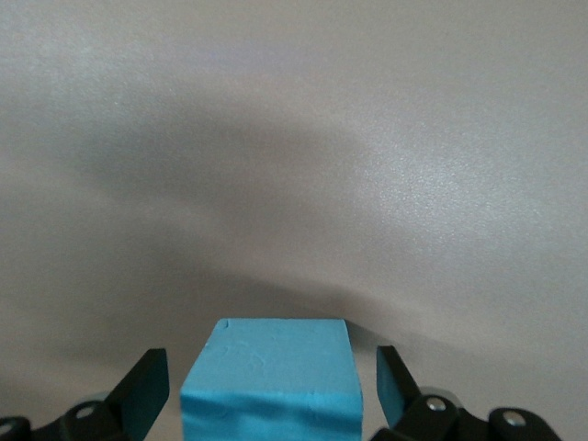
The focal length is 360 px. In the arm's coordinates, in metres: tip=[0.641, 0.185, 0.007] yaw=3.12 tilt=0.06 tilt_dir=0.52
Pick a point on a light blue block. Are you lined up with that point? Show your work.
Light blue block: pixel (268, 378)
Spot straight below the gripper: (272, 351)
Offset right in the image ≈ 0.004 m
Offset up in the image ≈ 0.011 m (as if seen from straight overhead; perspective puts the point's pixel below the landing spot)
Image right, in the arm's axes = (cos(yaw), sin(yaw)) = (cos(3.12), sin(3.12)) = (-1.000, 0.022)
Image up, in the arm's axes = (-sin(yaw), cos(yaw)) = (-0.022, -1.000)
Move = offset right * image right + offset up * image up = 0.004 * (-1.000, 0.022) + 0.011 * (-0.022, -1.000) = (-0.004, -0.011) m
New position = tip + move = (0.641, 0.185) + (-0.004, -0.011) = (0.637, 0.174) m
Distance to move = sqrt((-0.004)^2 + (-0.011)^2) = 0.012 m
Lined up (within 0.02 m)? 0.012 < 0.02, so yes
